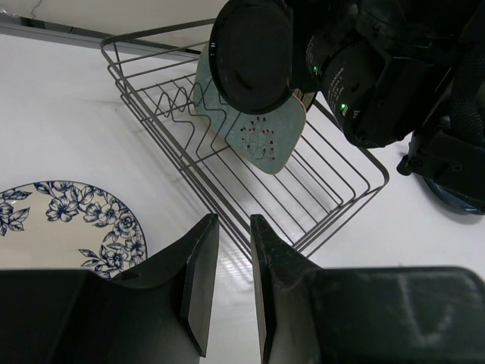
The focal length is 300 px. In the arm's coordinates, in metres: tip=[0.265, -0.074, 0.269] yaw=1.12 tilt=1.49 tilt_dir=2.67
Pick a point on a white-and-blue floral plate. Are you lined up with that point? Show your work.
White-and-blue floral plate: pixel (59, 224)
Going straight down, the gripper lands at: (179, 315)
Error right in the picture ≈ -0.161 m
Error up in the picture ≈ 0.096 m
Picture right, in the arm's axes = (cos(yaw), sin(yaw)) = (cos(1.12), sin(1.12)) = (0.436, 0.900)
Picture up, in the arm's axes = (-sin(yaw), cos(yaw)) = (-0.900, 0.436)
Move = error right × picture right + error up × picture up = -0.161 × (0.436, 0.900) + 0.096 × (-0.900, 0.436) = (-0.157, -0.103) m
New position = tip + move = (0.265, -0.074) + (-0.157, -0.103) = (0.108, -0.177) m
Length of the move = √((-0.157)² + (-0.103)²) = 0.188 m
Lined up (within 0.02 m)? 0.188 ≥ 0.02, so no
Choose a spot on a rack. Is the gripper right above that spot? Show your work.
Rack: pixel (308, 201)
Going straight down, the gripper lands at: (179, 315)
Error right in the picture ≈ 0.196 m
Error up in the picture ≈ 0.192 m
Picture right, in the arm's axes = (cos(yaw), sin(yaw)) = (cos(1.12), sin(1.12)) = (0.436, 0.900)
Picture up, in the arm's axes = (-sin(yaw), cos(yaw)) = (-0.900, 0.436)
Move = error right × picture right + error up × picture up = 0.196 × (0.436, 0.900) + 0.192 × (-0.900, 0.436) = (-0.087, 0.260) m
New position = tip + move = (0.265, -0.074) + (-0.087, 0.260) = (0.178, 0.186) m
Length of the move = √((-0.087)² + 0.260²) = 0.274 m
Lined up (within 0.02 m)? 0.274 ≥ 0.02, so no
